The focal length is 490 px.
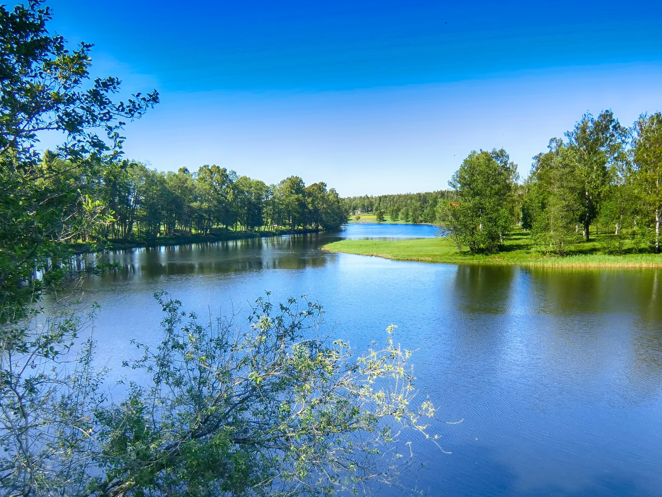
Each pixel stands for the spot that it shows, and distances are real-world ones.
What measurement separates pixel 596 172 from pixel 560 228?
1048cm

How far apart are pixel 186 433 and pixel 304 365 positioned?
1954 millimetres

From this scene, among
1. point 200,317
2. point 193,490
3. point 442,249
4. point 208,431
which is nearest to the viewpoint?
point 193,490

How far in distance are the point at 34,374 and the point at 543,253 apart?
1812 inches

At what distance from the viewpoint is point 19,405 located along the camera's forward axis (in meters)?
5.42

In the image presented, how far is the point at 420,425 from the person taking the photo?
12887mm

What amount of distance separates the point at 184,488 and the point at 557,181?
162ft

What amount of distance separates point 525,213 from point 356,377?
6875 cm

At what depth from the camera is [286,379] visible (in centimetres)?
746

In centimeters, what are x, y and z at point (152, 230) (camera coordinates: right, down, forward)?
(-2566, -250, 7012)

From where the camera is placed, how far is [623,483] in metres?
10.4

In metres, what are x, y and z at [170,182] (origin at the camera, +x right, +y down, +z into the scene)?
(-23.49, -9.43, 71.85)

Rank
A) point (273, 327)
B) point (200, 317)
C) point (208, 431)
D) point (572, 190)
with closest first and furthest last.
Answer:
point (208, 431) → point (273, 327) → point (200, 317) → point (572, 190)

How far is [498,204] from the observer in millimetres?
52914

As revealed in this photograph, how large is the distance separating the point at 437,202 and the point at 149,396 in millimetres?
64112

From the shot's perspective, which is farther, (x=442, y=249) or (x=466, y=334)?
(x=442, y=249)

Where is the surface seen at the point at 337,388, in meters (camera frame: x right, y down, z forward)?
(0.12, 2.44, 8.30)

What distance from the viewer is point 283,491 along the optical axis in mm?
7016

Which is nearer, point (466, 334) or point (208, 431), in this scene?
point (208, 431)

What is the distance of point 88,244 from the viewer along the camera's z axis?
851 cm

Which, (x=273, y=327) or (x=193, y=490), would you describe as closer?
(x=193, y=490)

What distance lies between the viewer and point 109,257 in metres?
52.7

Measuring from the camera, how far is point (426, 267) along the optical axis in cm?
4578
